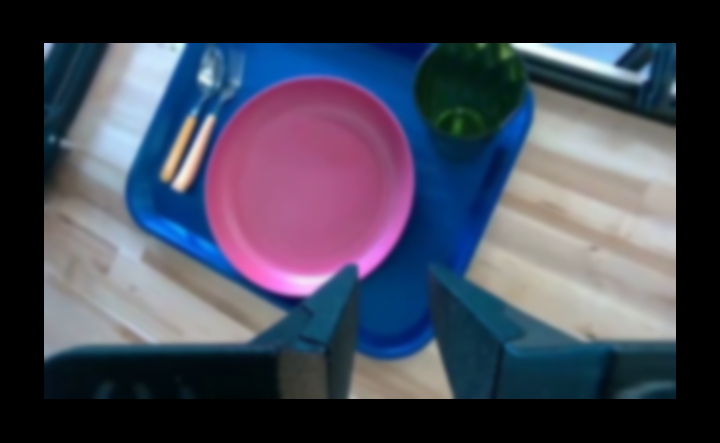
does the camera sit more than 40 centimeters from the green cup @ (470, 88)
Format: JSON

{"estimate": false}

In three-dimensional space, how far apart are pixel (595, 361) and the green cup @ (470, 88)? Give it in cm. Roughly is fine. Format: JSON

{"estimate_cm": 33}

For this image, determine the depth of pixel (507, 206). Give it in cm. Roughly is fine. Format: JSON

{"estimate_cm": 35}

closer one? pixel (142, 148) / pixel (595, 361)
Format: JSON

{"estimate": "pixel (595, 361)"}

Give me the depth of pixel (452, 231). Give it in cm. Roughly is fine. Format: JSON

{"estimate_cm": 36}

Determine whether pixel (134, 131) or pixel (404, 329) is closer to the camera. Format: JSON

{"estimate": "pixel (404, 329)"}

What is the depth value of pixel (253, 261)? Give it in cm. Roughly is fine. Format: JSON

{"estimate_cm": 38}

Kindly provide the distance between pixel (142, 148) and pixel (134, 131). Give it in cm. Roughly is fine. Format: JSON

{"estimate_cm": 6}

